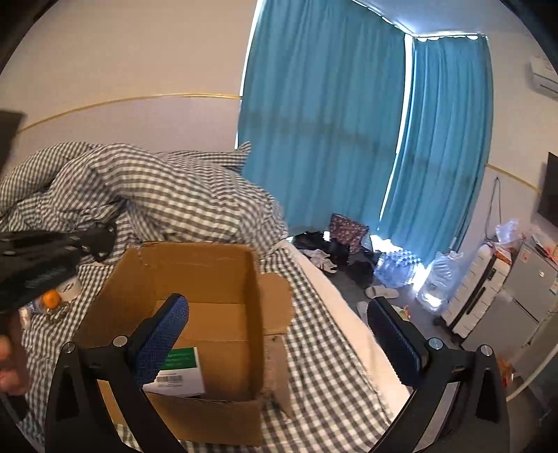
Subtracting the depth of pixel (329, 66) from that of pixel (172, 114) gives -185 millimetres.
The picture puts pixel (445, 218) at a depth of 1453 millimetres.
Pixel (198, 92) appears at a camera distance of 1063 millimetres.
